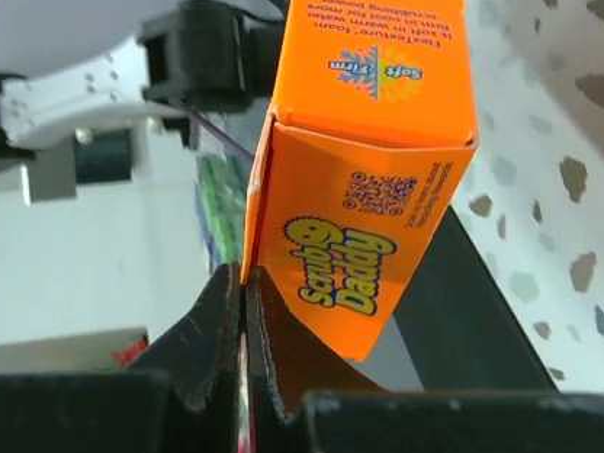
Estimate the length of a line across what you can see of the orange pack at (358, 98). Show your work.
True size ≈ 3.7 cm
Edge pixels: (276, 81), (475, 124)
Size in pixels = √((475 − 276)² + (124 − 81)²) = 204 px
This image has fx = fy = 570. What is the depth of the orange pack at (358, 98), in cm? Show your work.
Distance from the camera = focal length × true size / size in pixels = 570 × 3.7 / 204 = 10.3 cm
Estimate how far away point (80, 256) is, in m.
2.836
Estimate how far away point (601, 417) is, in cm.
3.2
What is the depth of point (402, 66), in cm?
11.2
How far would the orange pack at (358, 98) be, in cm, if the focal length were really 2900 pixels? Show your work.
Distance from the camera = focal length × true size / size in pixels = 2900 × 3.7 / 204 = 52.6 cm
